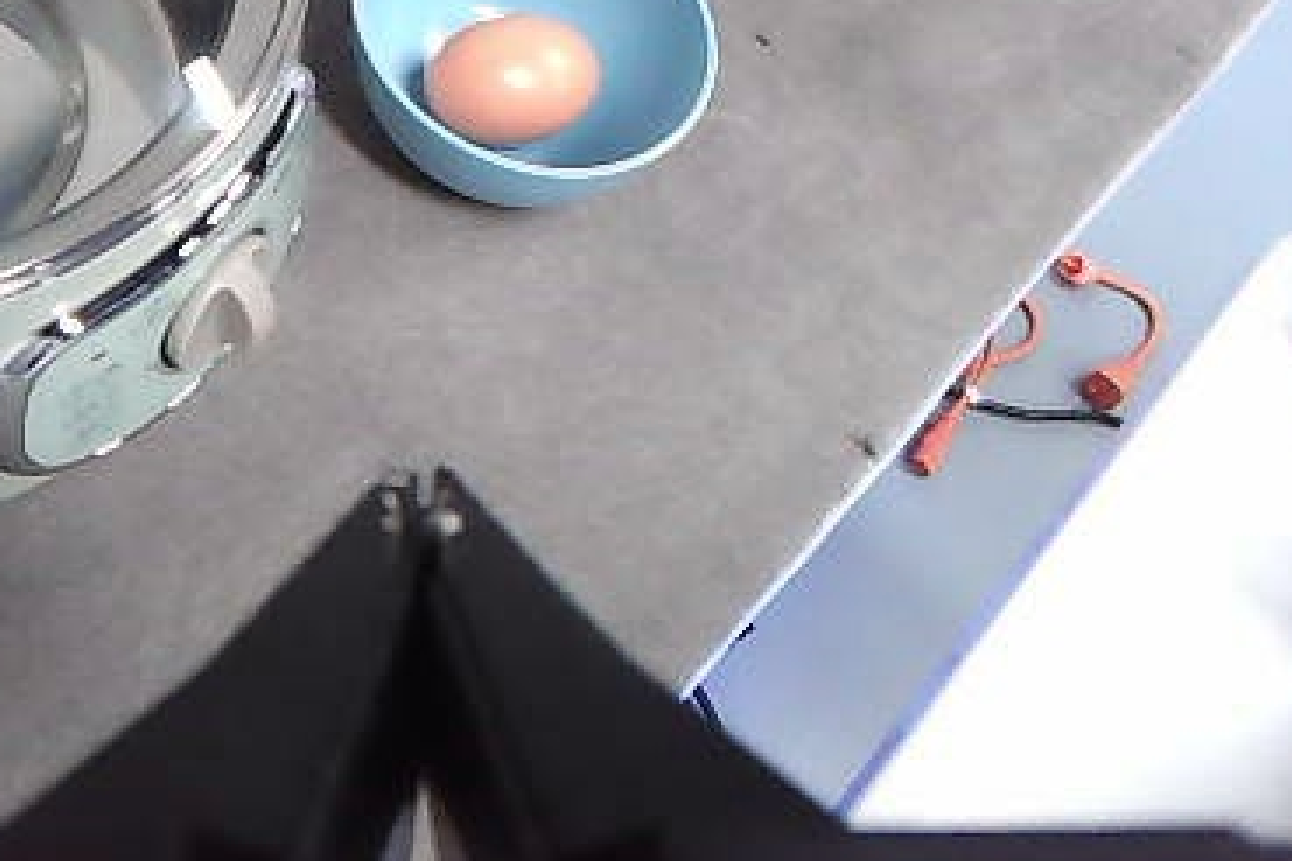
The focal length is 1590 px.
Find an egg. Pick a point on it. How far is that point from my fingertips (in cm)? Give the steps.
Where the fingertips would meet: at (416, 522), depth: about 13.3 cm
Egg: at (512, 78), depth: about 50.5 cm
Forward = object depth - fingertip depth = 50.5 - 13.3 = 37.2 cm
Right of the fingertips: about 3.0 cm
Down from the fingertips: about -6.6 cm
Straight-line distance = sqrt(forward^2 + right^2 + down^2) = sqrt(37.2^2 + 3.0^2 + (-6.6)^2) = 37.9 cm
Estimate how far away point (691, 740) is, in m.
0.087
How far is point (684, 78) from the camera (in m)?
0.514
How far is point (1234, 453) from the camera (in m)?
0.595
